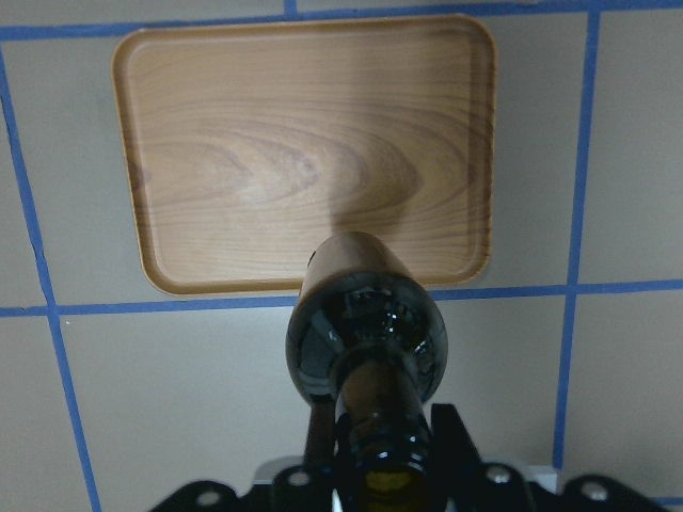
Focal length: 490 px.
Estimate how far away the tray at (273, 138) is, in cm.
41.7
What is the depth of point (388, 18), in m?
0.390
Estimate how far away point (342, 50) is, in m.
0.396
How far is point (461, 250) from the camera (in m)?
0.441
